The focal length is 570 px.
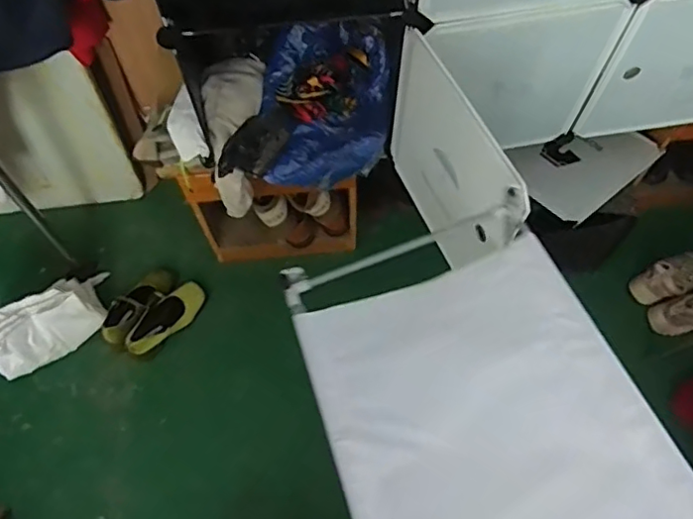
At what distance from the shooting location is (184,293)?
160.0 cm

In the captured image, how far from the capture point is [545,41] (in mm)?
932

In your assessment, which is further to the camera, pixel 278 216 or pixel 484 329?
pixel 278 216

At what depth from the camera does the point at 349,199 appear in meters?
1.480

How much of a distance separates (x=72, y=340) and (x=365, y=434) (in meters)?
1.238

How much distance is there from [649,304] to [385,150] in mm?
923

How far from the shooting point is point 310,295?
65.6cm

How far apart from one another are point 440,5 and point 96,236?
1332 mm

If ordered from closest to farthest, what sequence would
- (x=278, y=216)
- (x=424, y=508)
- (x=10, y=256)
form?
1. (x=424, y=508)
2. (x=278, y=216)
3. (x=10, y=256)

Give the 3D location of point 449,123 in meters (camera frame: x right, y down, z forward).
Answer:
(0.161, -0.213, 0.887)

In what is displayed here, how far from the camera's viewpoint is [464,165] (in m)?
0.889

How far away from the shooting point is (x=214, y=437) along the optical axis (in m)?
1.421

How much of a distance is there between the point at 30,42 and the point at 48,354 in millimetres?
807

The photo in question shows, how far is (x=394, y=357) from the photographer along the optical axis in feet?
1.931

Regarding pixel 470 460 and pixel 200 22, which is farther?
pixel 200 22

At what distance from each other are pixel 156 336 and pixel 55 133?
62.7 centimetres

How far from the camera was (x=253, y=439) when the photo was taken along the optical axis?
1.401m

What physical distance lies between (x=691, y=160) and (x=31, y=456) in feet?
6.494

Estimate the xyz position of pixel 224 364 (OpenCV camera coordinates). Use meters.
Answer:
(-0.318, 0.275, 1.475)

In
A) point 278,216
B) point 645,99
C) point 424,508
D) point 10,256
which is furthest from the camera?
point 10,256

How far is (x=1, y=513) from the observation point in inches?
55.37

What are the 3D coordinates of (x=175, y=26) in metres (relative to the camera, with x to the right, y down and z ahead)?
(-0.251, -0.343, 0.833)
